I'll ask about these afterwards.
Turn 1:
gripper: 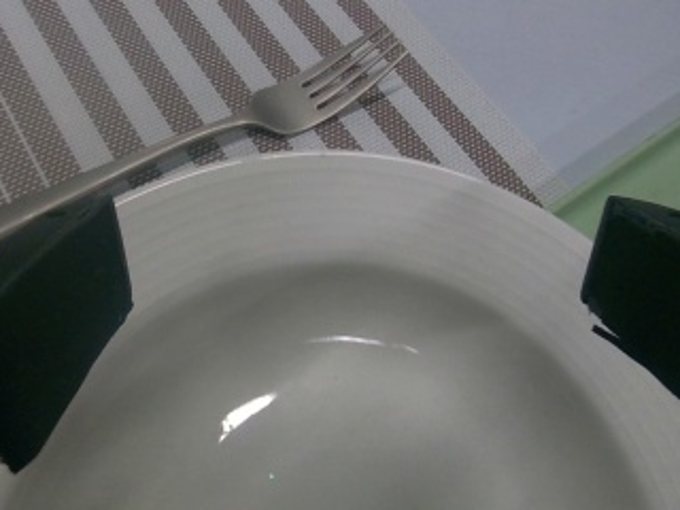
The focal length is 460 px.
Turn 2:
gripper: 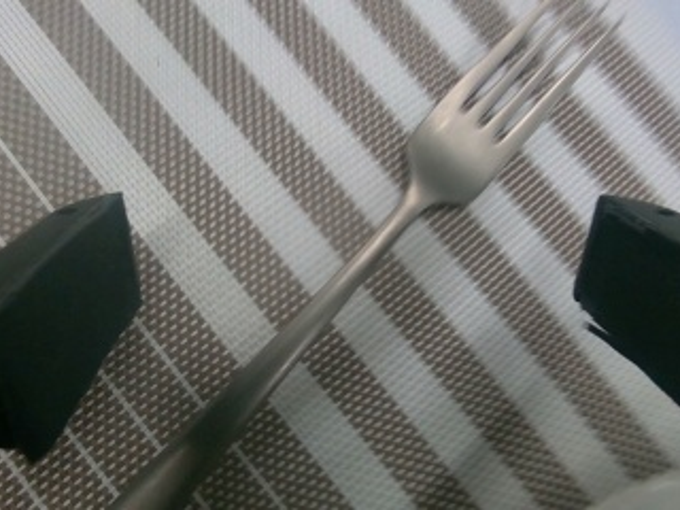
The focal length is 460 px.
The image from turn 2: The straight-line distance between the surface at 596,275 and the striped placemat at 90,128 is 11 cm.
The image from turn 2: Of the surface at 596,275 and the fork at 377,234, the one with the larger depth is the fork at 377,234.
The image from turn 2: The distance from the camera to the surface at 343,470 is 10 cm.
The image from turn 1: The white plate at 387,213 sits 13 cm from the camera.
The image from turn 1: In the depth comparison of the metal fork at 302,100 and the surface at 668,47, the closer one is the metal fork at 302,100.
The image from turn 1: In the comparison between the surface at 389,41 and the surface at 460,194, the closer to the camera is the surface at 460,194.
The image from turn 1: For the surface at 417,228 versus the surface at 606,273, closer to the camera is the surface at 606,273.
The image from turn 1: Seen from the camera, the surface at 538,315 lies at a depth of 13 cm.
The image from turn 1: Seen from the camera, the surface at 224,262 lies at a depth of 12 cm.
